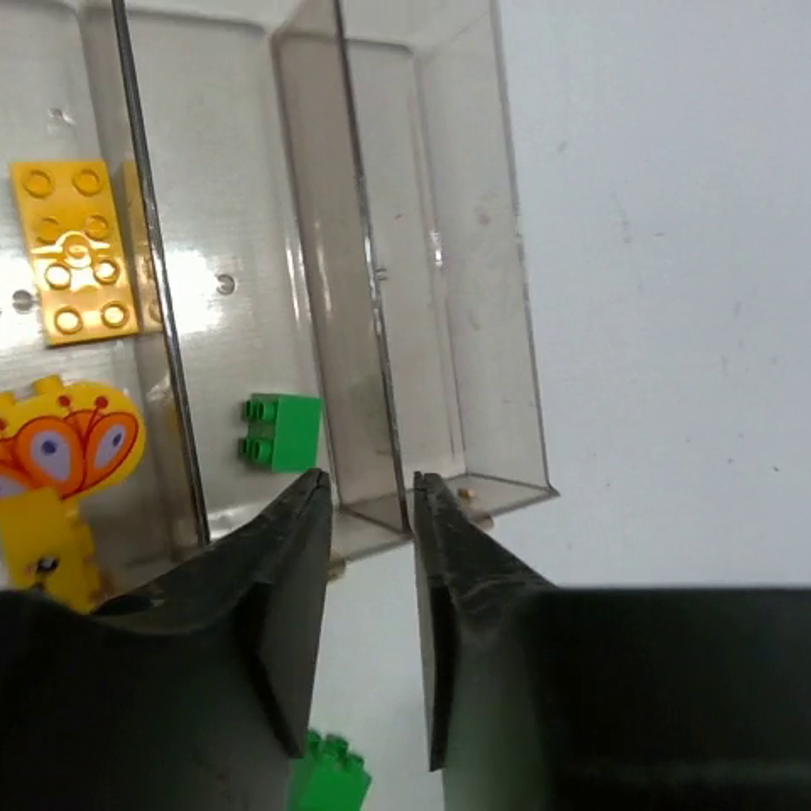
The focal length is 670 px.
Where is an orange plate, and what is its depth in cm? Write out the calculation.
Location: (70, 252)
Edge pixels: (56, 161), (93, 339)
Apparent size = √((93 - 56)² + (339 - 161)²) = 182 px
Real size ≈ 6.3 cm
Depth = focal length · real size / apparent size = 670 · 6.3 / 182 = 23.2 cm
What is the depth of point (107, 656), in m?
0.04
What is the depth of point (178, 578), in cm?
8.7
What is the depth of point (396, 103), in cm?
32.7
